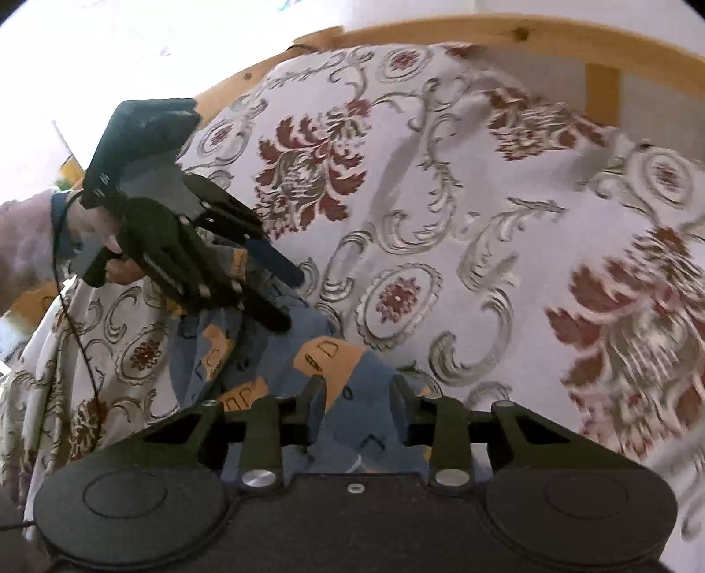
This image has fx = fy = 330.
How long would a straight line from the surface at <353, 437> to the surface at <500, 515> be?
7.4 inches.
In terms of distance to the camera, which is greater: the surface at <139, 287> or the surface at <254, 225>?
The surface at <139, 287>.
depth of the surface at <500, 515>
1.6 inches.
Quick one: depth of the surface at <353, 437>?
8.6 inches.
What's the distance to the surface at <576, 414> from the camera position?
6.6 inches.
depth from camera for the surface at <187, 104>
7.3 inches.
